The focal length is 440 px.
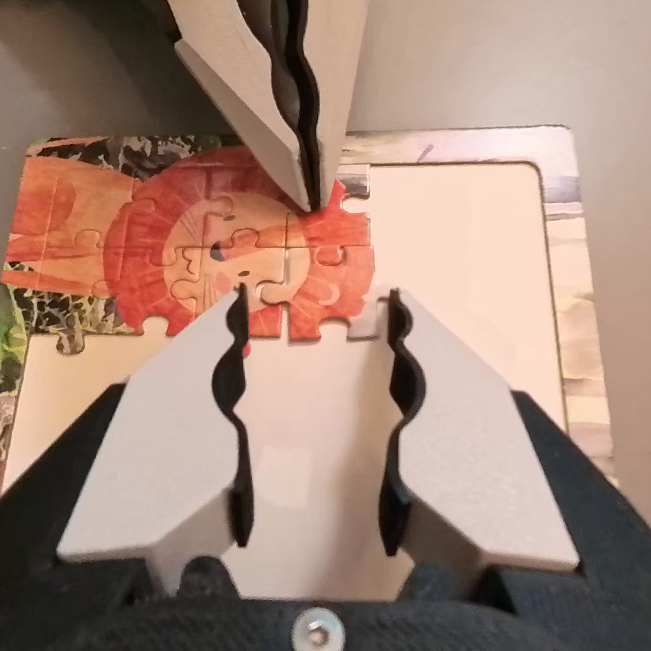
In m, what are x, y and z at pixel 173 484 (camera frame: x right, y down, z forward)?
(-0.025, 0.026, 0.071)

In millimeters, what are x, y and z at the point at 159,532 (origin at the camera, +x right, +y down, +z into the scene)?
(-24, 30, 63)

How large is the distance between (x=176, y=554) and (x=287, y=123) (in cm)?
12.4

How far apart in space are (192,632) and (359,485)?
0.320 ft

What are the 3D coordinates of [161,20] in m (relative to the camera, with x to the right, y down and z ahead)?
(-0.045, -0.083, 0.121)

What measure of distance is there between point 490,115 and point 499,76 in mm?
18

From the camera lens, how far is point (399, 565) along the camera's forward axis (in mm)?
135

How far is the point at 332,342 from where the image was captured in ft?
0.509

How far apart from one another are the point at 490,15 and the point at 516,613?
0.214 meters

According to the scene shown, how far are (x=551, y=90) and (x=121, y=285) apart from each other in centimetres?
18.1

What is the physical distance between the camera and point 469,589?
0.214ft

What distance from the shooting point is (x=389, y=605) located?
53 mm

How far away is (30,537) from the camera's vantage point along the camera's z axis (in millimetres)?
63

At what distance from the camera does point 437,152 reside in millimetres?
171

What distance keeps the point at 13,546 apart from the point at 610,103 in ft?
0.724

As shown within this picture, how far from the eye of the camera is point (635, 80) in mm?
173

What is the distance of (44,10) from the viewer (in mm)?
203

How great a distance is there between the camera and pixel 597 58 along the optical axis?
177 millimetres
